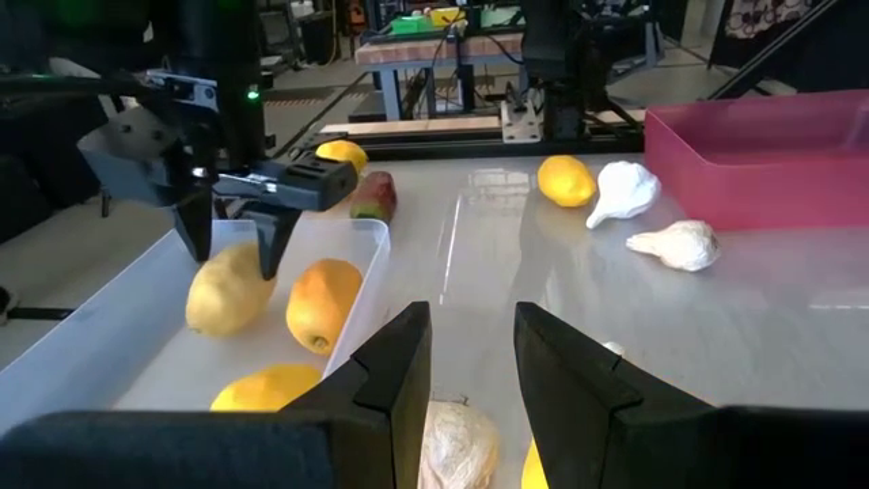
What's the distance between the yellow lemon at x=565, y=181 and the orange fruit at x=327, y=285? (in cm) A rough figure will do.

about 27 cm

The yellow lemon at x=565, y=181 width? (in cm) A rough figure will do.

about 6 cm

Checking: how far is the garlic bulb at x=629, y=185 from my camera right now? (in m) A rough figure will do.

about 0.41 m

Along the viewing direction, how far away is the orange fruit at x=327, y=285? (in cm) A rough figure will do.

about 31 cm

